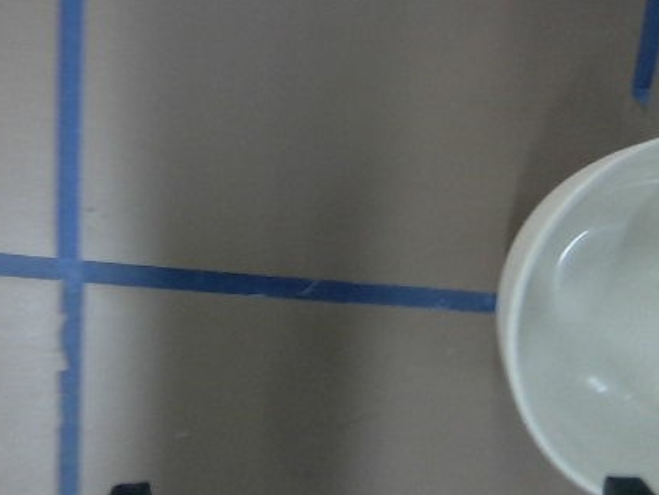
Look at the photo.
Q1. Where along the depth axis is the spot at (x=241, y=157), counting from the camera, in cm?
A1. 36.5 centimeters.

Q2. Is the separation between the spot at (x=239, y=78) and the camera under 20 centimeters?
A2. No.

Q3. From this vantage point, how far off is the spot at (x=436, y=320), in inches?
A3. 15.3 inches.

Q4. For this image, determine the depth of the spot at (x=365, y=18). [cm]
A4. 35.3 centimeters.

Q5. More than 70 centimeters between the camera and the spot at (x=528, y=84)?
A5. No.

